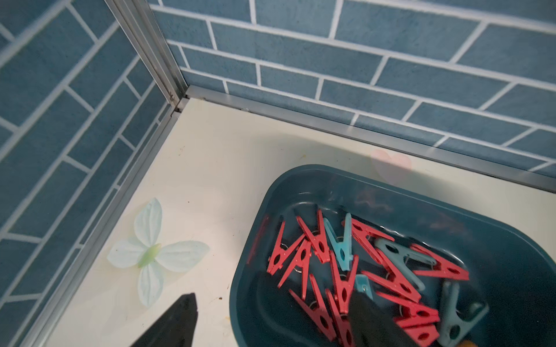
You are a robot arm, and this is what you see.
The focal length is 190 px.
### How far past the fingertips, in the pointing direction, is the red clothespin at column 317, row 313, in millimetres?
Still 60 millimetres.

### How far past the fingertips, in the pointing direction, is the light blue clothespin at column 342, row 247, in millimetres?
Still 103 millimetres.

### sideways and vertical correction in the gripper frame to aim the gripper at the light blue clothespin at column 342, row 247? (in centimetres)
You'd move 7.9 centimetres right and 7.0 centimetres down.

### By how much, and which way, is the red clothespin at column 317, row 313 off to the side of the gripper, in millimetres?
Should be 47 millimetres right.

